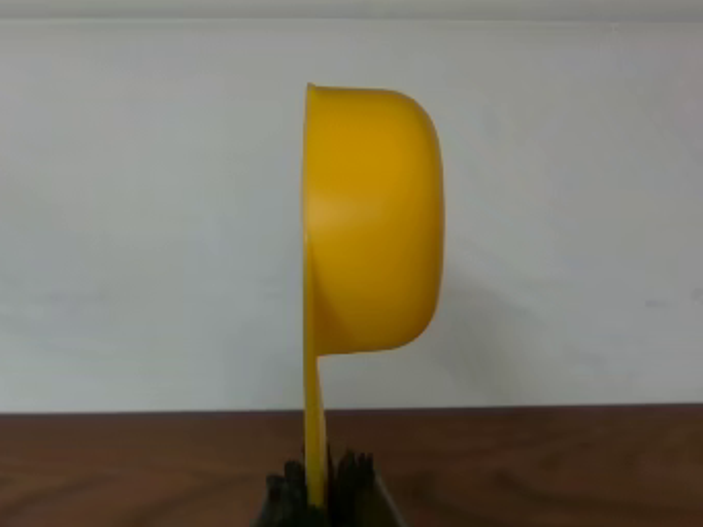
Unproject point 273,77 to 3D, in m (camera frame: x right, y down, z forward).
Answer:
(-0.047, -0.110, 0.399)

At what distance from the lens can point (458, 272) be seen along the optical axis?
0.507 m

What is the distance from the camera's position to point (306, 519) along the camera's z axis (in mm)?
83

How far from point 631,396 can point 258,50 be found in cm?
45.8

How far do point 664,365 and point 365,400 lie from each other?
0.262m

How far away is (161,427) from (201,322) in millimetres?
123

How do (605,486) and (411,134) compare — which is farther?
(605,486)

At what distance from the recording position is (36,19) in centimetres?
36.7

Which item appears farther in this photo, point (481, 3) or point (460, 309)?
point (460, 309)

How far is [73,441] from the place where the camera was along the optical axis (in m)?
0.557

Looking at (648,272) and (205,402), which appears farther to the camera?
(205,402)

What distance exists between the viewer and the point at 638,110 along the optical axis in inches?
17.12

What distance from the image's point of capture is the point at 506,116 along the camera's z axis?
430 mm

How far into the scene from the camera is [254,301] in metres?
0.509

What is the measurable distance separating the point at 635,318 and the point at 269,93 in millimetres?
349

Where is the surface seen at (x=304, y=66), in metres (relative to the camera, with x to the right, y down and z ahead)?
(-0.028, -0.115, 0.397)

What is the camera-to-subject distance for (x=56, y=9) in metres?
0.365
